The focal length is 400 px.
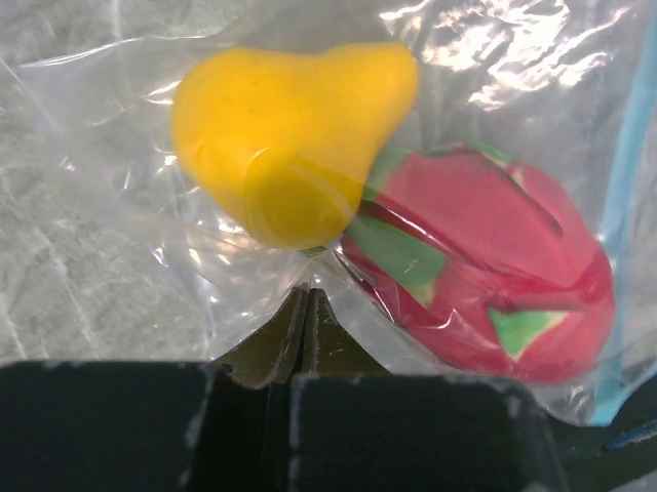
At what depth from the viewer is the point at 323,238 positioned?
147 millimetres

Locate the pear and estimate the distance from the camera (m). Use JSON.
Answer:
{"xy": [293, 134], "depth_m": 0.122}

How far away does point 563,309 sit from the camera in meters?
0.155

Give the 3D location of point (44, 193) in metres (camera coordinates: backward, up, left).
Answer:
(-0.193, 0.027, 0.137)

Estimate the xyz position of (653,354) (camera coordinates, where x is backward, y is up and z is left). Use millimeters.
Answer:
(-295, -78, -242)

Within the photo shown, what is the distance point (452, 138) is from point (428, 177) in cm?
6.2

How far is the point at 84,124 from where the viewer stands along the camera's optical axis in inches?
7.24

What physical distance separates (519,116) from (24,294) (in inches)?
11.01

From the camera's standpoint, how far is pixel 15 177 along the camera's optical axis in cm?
18.9

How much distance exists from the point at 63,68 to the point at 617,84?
273mm

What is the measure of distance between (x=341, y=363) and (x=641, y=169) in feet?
0.810

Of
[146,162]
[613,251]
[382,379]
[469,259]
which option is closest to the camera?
[382,379]

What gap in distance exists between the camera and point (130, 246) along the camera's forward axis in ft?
0.687

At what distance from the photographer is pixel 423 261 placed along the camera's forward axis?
155 millimetres

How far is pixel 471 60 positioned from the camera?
197 millimetres

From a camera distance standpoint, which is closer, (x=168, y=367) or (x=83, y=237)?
(x=168, y=367)

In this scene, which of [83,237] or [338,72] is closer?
[338,72]

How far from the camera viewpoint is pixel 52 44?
170 millimetres
